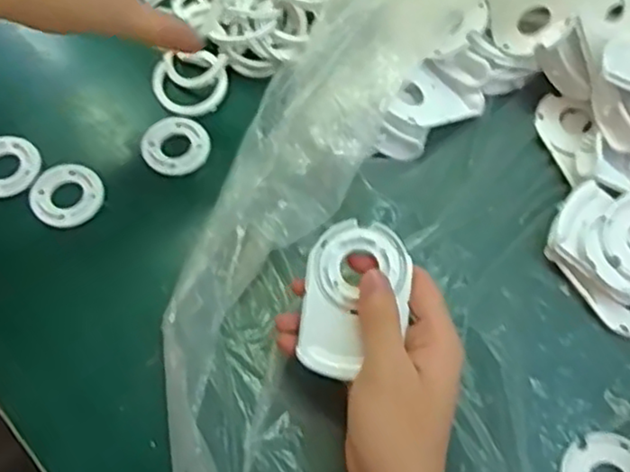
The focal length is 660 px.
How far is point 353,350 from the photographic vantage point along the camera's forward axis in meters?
0.354

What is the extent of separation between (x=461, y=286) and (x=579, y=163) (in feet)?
0.401

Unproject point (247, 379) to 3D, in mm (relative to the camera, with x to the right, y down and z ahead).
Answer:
(-39, 84, 388)

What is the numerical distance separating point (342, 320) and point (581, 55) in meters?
0.259

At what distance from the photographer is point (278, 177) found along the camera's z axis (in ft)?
1.398

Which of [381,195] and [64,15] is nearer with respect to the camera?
[64,15]

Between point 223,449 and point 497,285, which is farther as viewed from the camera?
point 497,285

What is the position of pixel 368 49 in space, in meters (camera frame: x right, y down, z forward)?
(0.036, -0.126, 0.447)

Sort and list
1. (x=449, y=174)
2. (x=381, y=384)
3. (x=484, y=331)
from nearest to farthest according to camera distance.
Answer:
(x=381, y=384), (x=484, y=331), (x=449, y=174)

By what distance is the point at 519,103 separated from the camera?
48.3 centimetres

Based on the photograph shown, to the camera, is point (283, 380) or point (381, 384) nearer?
point (381, 384)

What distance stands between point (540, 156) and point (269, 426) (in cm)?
26.4

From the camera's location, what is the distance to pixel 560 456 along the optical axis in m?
0.382

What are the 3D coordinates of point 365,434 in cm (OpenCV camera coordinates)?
(2.4, 9.5, 31.9)

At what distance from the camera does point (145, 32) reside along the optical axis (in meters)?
0.350

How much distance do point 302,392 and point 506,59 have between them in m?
0.270

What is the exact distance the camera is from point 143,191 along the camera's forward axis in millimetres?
445

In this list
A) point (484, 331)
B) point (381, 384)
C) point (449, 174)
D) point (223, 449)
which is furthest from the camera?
point (449, 174)

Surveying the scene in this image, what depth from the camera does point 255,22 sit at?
46.7 cm

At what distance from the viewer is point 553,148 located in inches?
18.29

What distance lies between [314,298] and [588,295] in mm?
181

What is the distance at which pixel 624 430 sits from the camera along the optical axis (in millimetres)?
392

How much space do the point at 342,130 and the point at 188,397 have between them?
188mm
